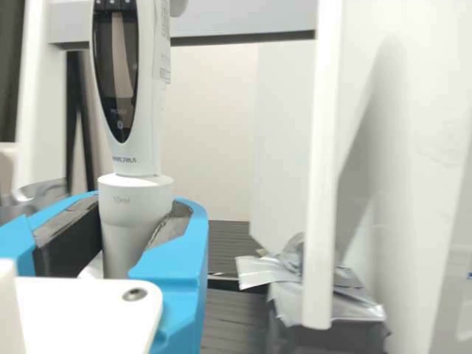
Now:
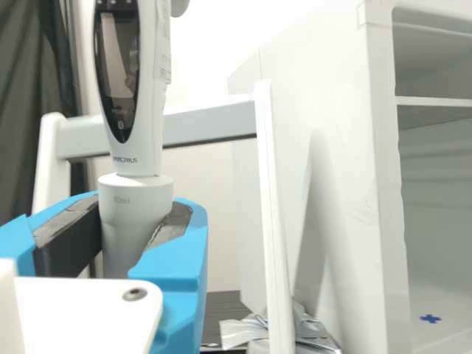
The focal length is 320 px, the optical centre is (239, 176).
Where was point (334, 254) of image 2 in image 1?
[383, 197]
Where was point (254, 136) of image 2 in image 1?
[312, 34]
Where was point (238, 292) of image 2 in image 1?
[247, 223]
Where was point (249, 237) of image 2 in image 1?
[269, 169]
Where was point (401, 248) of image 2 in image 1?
out of view
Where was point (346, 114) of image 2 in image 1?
[445, 12]
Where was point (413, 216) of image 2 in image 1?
hidden
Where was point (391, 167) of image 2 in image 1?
out of view
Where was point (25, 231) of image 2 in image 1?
on the gripper
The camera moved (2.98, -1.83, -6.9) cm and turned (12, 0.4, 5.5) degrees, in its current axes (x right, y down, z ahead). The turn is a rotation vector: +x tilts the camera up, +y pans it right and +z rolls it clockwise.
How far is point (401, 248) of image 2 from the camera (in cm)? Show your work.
Match in image 1: out of view, so can't triangulate
Estimated depth ≈ 31.1 cm
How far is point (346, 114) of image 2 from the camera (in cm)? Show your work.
Match in image 1: (445, 12)
Lens distortion: small
With the camera's turn undone = (445, 12) rotated by (-12, -0.4, -5.5) degrees = (413, 73)
Disparity in x = 413 - 346 = 67 px
Pixels from centre = 413 - 239 = 174 px
Depth = (focal length * move right - pixels from centre * move ahead) / disparity = (320 * 2.98 - 174 * (-6.9)) / 67 = (953.6 - (-1200.6)) / 67 = 2154.2 / 67 = 32.2 cm
